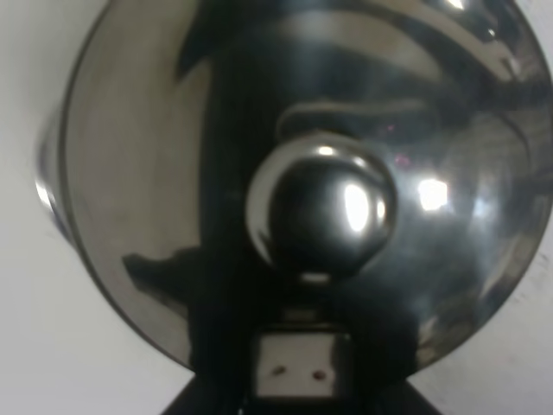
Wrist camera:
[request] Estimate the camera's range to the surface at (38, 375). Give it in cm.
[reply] 36.9 cm, roughly.
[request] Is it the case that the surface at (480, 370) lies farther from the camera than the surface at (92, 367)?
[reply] No
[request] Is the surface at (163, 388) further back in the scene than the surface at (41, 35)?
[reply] Yes
